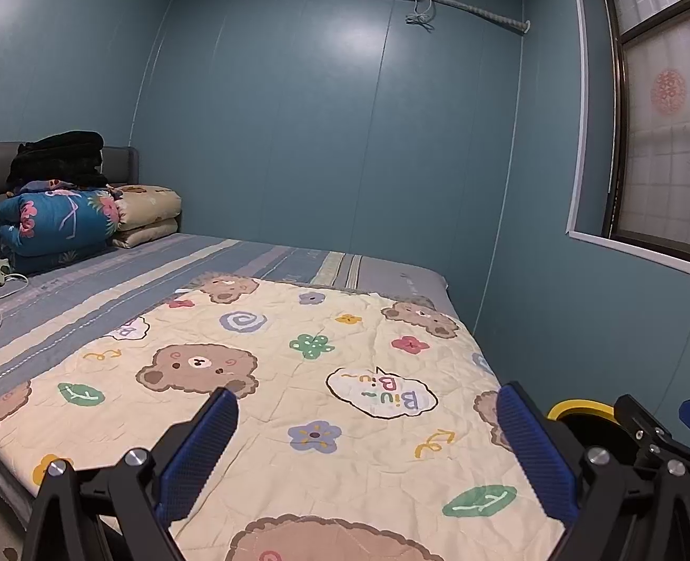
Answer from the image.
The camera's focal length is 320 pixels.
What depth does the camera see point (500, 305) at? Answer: Approx. 159.3 centimeters.
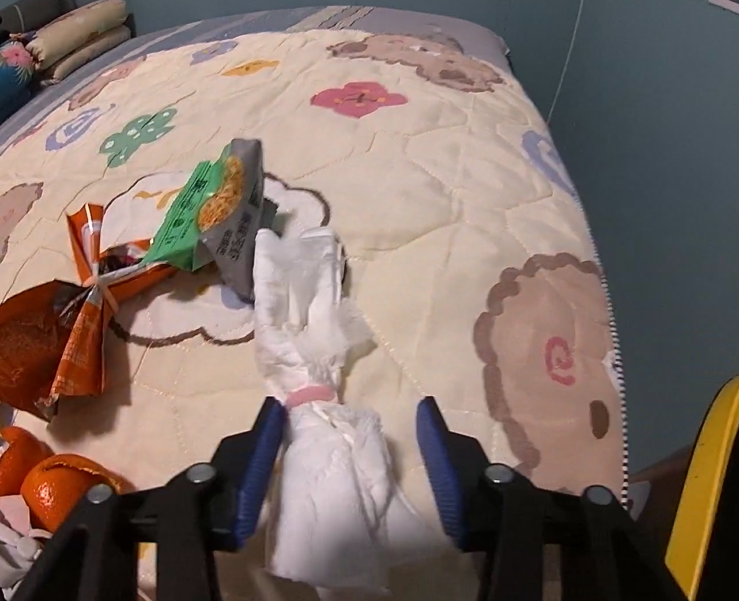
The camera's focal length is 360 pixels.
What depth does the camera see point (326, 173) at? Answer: Approx. 22.0 centimeters.
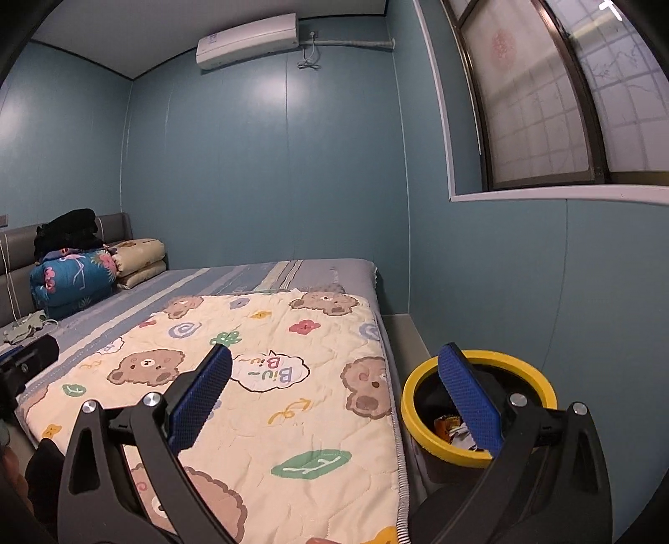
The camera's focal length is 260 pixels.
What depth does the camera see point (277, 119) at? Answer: Approx. 168.2 centimeters.
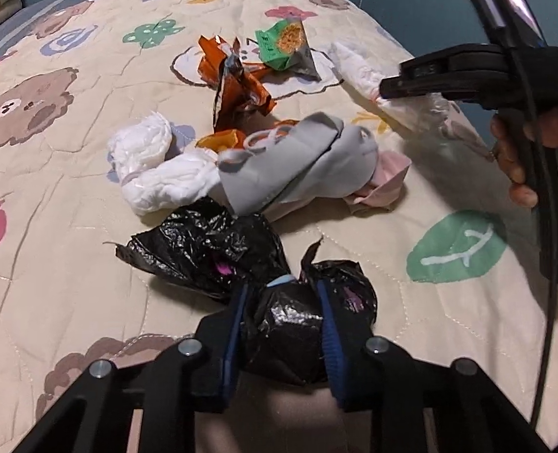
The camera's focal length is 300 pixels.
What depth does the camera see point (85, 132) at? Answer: Approx. 22.8 centimeters.
